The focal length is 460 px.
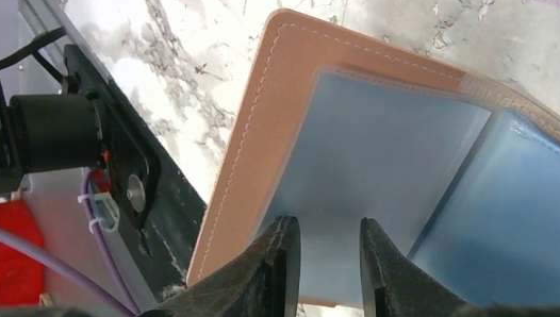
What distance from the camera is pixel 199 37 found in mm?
281

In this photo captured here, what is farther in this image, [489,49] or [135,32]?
[135,32]

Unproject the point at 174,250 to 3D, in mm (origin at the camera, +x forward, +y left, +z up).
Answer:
(349, 76, -67)

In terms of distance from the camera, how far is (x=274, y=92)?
0.124 metres

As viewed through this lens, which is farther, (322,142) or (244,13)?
(244,13)

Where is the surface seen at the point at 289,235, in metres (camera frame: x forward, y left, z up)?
(0.128, -0.003, -0.021)

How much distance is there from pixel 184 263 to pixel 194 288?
0.834 feet

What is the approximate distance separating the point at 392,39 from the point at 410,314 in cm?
12.2

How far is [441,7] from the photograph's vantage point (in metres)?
0.150

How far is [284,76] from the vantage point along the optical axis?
12.2 centimetres

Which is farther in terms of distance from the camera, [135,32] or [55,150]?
[55,150]

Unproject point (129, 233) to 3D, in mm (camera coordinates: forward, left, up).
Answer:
(413, 126, -64)

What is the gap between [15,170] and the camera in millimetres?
367

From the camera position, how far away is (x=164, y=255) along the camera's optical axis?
0.361 metres

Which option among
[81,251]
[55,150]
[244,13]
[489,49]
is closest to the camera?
[489,49]

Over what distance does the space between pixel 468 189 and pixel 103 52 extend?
35.2cm

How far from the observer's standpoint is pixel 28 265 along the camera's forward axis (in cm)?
70.8

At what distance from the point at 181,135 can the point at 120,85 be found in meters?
0.106

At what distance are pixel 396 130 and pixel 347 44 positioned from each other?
0.098 feet

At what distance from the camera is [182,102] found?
30.9 centimetres

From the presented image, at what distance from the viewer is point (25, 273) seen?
70.9 centimetres

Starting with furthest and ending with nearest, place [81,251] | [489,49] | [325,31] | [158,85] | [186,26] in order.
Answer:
[81,251] > [158,85] > [186,26] > [489,49] > [325,31]

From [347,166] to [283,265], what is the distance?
0.131 feet
